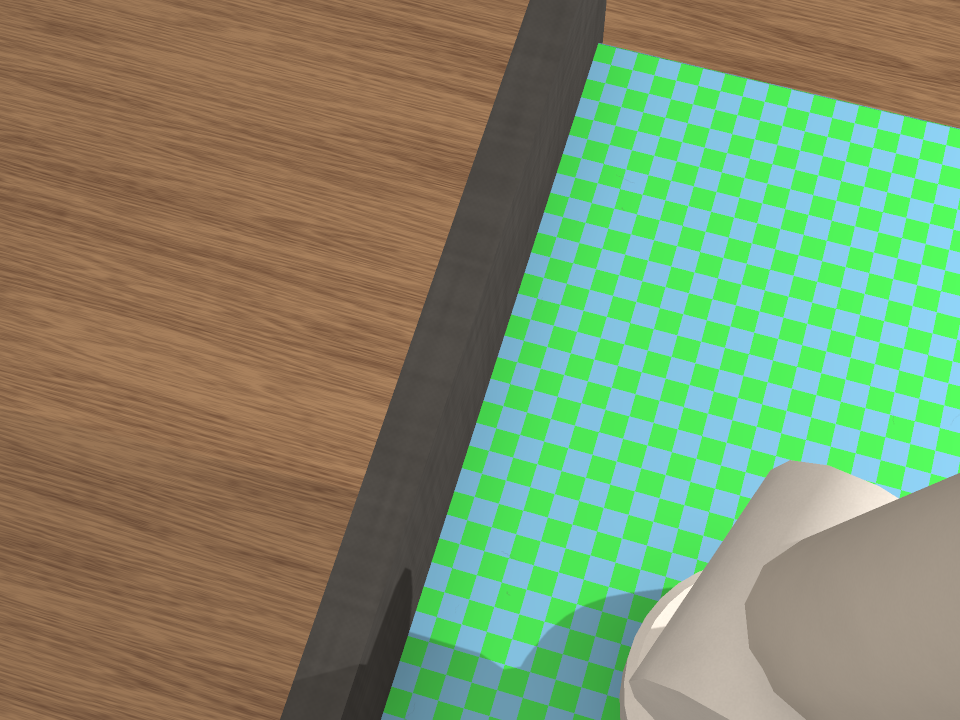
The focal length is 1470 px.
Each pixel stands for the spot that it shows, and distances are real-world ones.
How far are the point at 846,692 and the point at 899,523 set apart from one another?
5.9 cm

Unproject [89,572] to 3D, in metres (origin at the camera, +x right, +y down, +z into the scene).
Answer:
(-0.419, 0.228, 1.581)

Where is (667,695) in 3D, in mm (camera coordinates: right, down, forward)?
(59, 105, 462)

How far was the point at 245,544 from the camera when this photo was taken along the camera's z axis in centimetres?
158.9

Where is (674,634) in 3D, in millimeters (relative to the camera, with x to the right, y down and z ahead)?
(62, 87, 469)

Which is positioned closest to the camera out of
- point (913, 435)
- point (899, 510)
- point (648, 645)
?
point (899, 510)

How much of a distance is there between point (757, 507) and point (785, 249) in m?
0.226

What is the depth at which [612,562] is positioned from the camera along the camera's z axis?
2.055 ft

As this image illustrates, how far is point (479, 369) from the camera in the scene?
2.019ft

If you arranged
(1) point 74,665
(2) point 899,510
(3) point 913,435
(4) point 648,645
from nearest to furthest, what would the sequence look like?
(2) point 899,510
(4) point 648,645
(3) point 913,435
(1) point 74,665

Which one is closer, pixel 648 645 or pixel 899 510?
pixel 899 510

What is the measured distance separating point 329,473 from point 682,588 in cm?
106.1

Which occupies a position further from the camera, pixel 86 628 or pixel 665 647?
pixel 86 628

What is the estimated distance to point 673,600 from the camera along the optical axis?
0.584 meters

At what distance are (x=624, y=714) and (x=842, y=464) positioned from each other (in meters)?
0.151

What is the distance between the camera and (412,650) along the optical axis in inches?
24.16

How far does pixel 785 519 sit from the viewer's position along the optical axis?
471mm

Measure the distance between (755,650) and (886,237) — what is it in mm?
299

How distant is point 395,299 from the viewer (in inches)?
66.87

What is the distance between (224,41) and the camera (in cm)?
184.2

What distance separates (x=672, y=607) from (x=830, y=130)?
25.8 centimetres

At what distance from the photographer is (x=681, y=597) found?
584mm

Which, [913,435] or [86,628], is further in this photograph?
[86,628]
